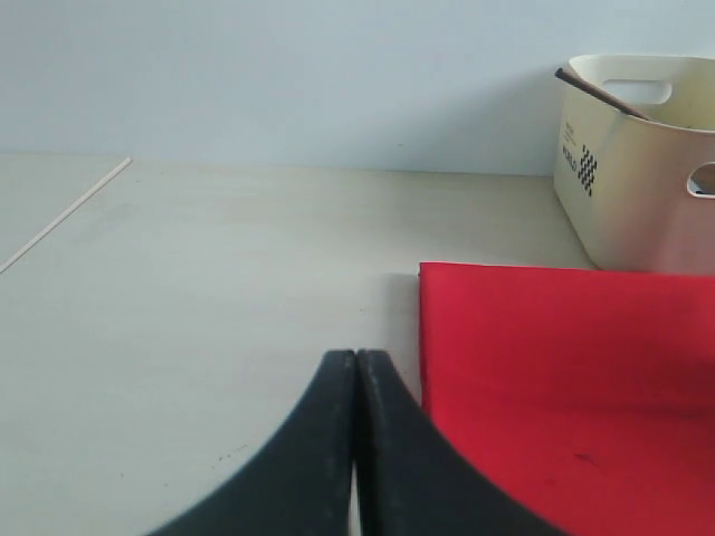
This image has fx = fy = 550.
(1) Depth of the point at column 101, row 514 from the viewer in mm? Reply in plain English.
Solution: Depth: 292 millimetres.
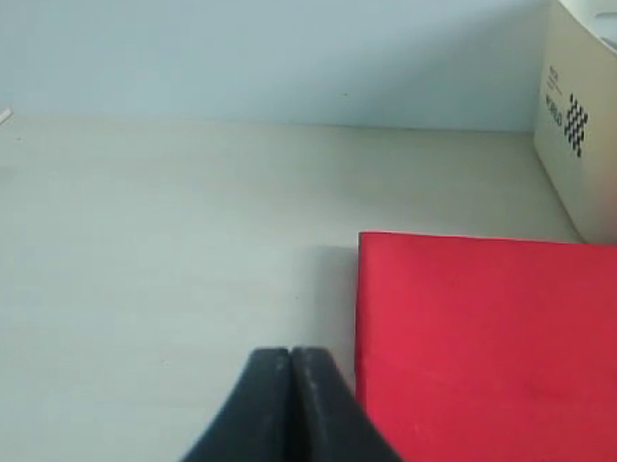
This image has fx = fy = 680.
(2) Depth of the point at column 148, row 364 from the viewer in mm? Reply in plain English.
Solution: Depth: 388 millimetres.
